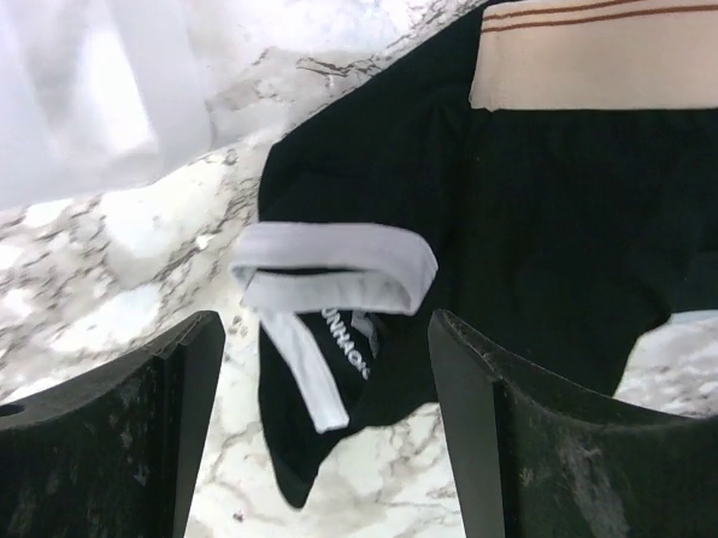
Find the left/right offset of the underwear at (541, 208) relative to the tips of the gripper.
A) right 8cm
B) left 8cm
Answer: A
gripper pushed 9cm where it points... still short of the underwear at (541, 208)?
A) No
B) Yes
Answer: A
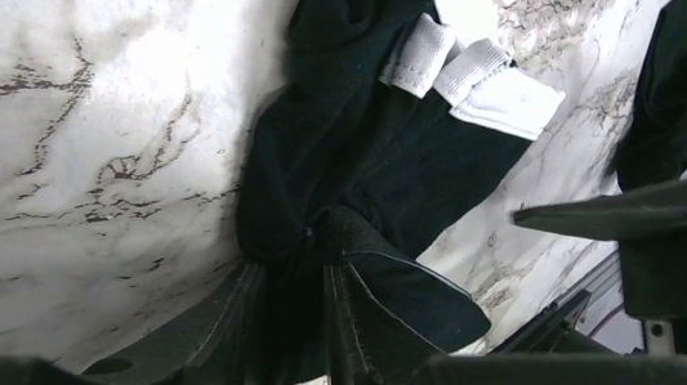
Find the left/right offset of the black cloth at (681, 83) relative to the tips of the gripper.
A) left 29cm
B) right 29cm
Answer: B
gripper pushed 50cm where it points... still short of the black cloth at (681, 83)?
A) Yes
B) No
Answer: B
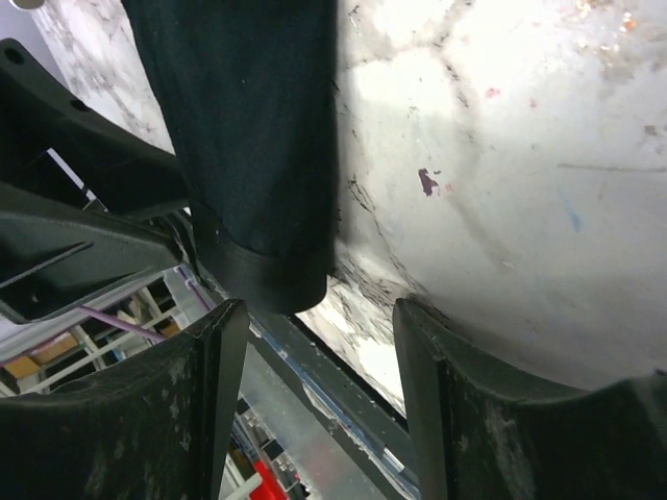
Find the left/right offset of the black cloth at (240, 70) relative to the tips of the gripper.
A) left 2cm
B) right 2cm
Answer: A
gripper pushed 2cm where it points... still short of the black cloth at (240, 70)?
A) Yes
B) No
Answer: A
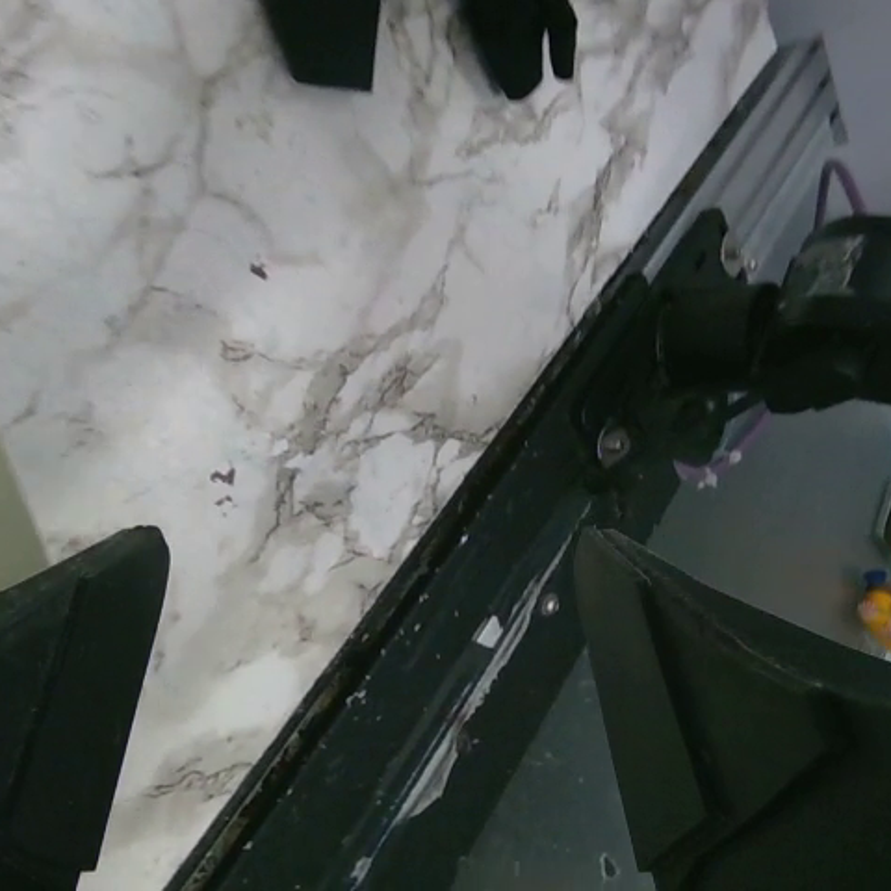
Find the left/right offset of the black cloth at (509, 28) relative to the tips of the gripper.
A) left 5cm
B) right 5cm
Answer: B
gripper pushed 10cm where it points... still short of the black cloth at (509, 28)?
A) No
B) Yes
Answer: B
